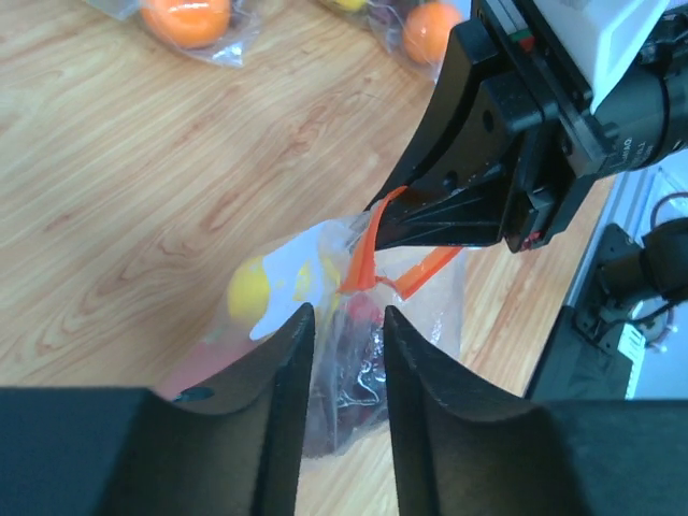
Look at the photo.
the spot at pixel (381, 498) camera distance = 14.2 inches
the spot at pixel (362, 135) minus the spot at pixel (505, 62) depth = 13.7 inches
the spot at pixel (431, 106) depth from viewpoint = 6.9 inches
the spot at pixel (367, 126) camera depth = 19.6 inches
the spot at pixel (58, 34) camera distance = 15.3 inches
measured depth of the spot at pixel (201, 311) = 14.0 inches
